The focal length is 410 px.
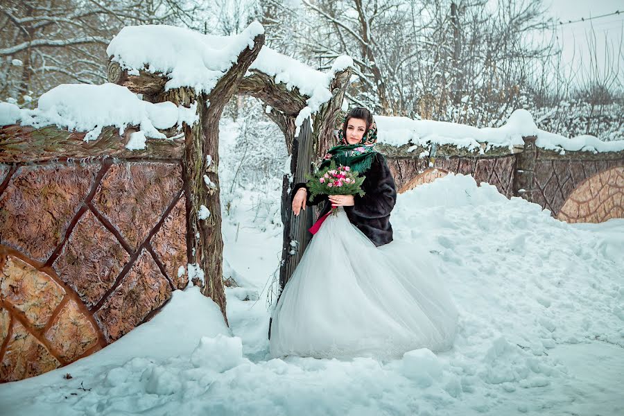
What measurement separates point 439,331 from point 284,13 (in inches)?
438

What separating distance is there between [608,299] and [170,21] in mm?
9386

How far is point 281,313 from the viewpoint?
117 inches

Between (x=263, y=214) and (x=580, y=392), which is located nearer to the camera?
(x=580, y=392)

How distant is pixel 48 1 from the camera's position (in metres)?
7.62

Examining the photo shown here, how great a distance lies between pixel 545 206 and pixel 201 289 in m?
8.09

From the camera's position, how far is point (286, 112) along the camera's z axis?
3.72 meters

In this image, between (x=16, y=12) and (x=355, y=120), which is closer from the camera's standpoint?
(x=355, y=120)

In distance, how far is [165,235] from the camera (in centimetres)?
287

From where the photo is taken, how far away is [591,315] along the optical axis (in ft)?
12.5

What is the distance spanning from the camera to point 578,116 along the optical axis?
11141mm

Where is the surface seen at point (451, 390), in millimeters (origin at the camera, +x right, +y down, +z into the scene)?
(778, 1018, 2268)

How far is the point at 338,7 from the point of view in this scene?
480 inches

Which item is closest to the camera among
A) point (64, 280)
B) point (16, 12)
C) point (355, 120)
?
point (64, 280)

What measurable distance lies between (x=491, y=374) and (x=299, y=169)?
209cm

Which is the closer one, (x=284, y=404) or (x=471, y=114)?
(x=284, y=404)

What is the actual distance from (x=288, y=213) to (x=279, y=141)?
8.10 metres

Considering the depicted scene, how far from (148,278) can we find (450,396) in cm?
203

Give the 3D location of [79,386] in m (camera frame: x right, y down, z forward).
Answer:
(-1.24, 0.95, 2.17)

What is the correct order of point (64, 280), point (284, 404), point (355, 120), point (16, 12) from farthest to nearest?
point (16, 12)
point (355, 120)
point (64, 280)
point (284, 404)

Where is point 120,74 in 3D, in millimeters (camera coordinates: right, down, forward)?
(-1243, -869, 2639)

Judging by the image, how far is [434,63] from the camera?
33.4 feet

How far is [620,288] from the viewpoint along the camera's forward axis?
173 inches
